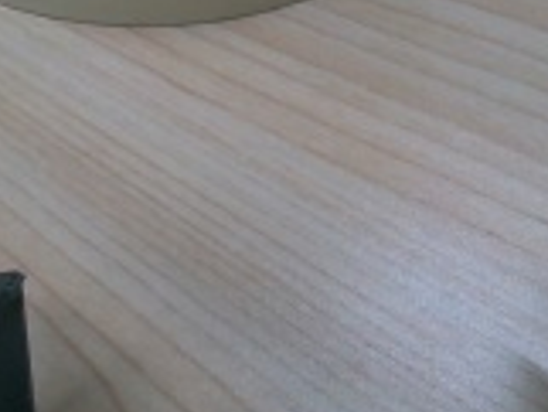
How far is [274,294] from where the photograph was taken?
0.112m

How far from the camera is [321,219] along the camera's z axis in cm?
11.9

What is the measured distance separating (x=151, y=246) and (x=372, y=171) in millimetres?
39

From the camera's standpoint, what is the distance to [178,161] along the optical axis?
0.125 meters

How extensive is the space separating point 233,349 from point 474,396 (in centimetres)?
3.5

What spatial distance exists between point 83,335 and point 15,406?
26 mm

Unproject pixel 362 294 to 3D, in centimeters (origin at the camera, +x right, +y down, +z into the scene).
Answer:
(1.3, 1.4, 11.2)

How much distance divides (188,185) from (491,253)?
5.0 cm

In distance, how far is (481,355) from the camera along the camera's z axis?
108 millimetres

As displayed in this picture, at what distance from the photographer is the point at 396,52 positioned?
0.140 meters

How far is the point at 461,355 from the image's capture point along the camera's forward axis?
0.107 meters

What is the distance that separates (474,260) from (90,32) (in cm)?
8.2

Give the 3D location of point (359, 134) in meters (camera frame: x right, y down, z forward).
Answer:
(0.014, -0.012, 0.129)

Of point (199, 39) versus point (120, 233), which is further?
point (199, 39)

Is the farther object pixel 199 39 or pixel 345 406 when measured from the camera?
pixel 199 39

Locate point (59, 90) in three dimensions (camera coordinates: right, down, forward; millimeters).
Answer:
(-39, -21, 133)

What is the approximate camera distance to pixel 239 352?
0.106 meters

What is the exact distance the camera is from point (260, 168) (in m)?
0.125

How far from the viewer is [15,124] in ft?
0.421

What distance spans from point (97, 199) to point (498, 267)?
0.212ft
